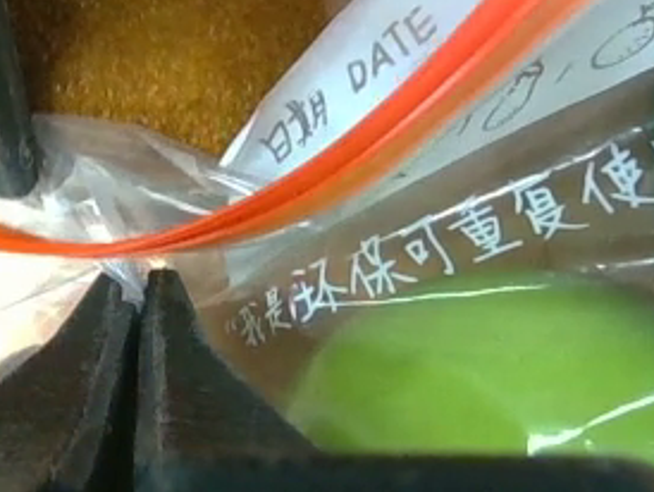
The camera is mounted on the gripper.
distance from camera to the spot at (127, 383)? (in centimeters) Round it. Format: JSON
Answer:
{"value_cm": 11}
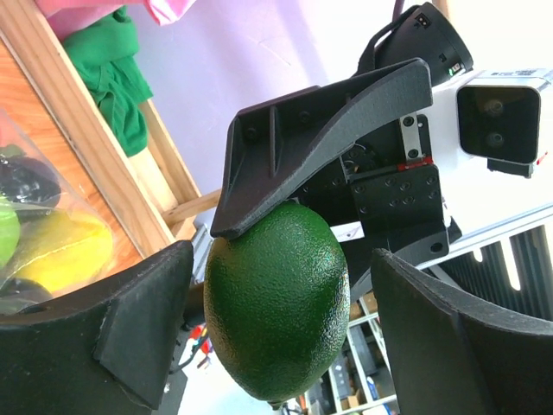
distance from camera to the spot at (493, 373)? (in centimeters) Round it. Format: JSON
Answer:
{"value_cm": 6}
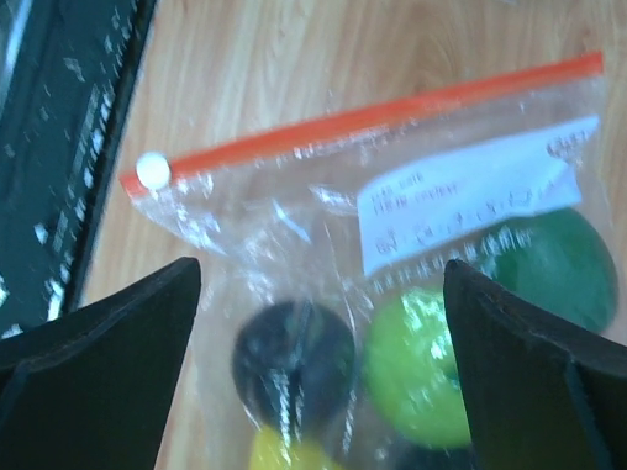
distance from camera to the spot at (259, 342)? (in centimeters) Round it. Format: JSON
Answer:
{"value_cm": 24}
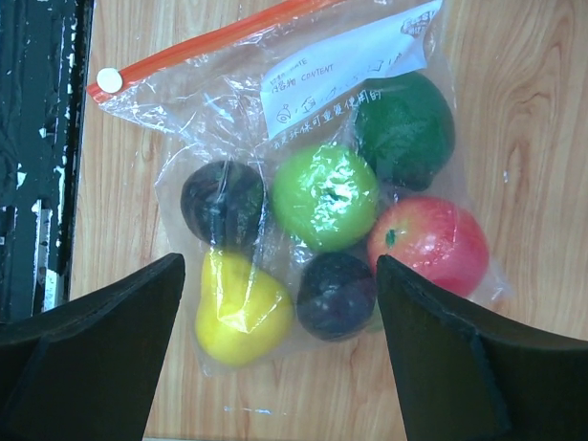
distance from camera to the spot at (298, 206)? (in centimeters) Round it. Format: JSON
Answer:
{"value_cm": 24}
